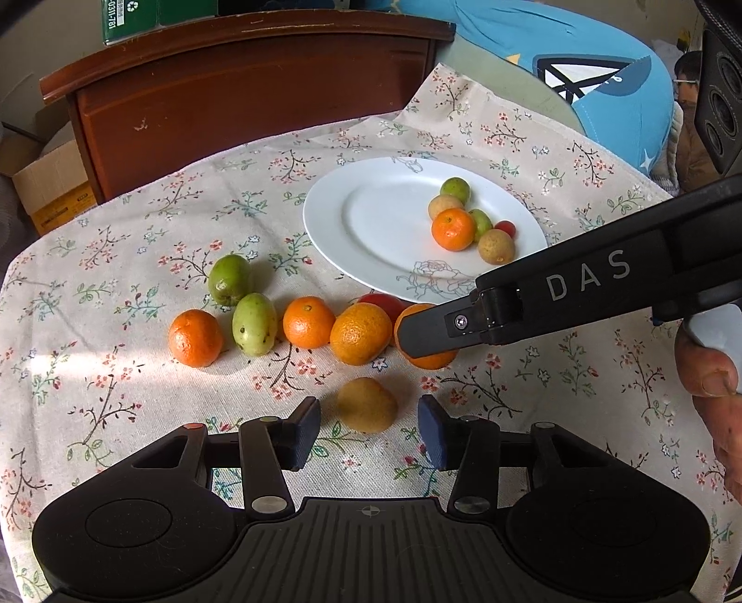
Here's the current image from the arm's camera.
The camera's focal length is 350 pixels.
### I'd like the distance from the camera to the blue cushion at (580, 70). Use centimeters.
24.1

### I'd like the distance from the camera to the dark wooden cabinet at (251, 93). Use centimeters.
30.1

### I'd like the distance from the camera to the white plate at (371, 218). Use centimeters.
27.5

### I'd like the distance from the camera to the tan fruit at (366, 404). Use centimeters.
15.6

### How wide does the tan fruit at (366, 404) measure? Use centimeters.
3.0

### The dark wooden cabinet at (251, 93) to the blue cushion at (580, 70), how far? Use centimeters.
35.4

